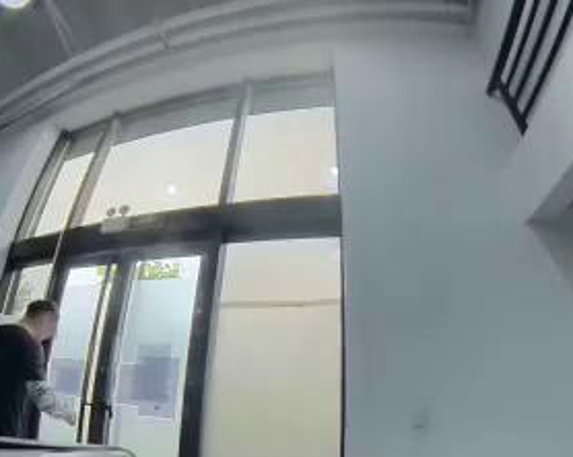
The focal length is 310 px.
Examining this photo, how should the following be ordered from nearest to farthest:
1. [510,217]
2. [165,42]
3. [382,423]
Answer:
[382,423]
[510,217]
[165,42]

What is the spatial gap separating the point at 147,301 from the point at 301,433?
4.719 feet

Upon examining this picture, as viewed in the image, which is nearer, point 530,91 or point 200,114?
point 530,91

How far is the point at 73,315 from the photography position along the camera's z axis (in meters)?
2.192

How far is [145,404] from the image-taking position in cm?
172.1

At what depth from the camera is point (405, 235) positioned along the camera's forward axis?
173.3 cm

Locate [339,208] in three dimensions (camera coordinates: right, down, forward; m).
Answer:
(0.358, -0.140, 2.165)

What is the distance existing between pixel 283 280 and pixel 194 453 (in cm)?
125.0

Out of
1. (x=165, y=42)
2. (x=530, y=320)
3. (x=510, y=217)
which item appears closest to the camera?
(x=530, y=320)

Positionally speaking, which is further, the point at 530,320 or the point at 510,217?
the point at 510,217

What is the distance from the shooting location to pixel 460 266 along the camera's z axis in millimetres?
1577

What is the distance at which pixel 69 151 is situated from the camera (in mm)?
3518

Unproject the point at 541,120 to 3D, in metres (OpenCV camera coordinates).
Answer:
(1.397, -0.688, 1.500)

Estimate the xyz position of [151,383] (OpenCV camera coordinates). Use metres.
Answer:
(-0.916, 0.992, 1.792)

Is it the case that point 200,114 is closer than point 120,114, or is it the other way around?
point 200,114

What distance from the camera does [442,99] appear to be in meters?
2.318

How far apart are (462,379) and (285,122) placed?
2.483m

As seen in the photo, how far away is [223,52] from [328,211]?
7.000 ft

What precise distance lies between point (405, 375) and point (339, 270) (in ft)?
2.794

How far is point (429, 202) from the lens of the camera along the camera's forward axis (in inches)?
71.89

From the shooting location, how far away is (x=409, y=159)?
2031mm

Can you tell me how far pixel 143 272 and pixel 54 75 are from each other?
2772mm

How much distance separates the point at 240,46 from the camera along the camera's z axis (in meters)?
3.073
